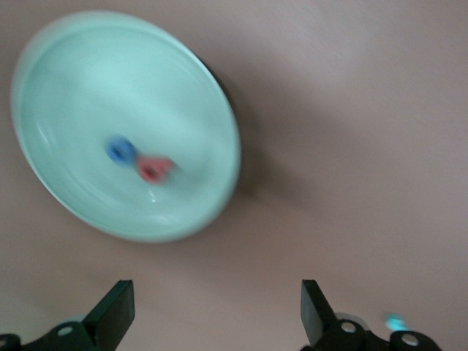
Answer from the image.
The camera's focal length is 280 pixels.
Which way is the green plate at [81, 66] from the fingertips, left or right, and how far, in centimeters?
Left 12.3cm.
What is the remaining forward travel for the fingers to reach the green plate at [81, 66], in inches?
Around 3.5in.
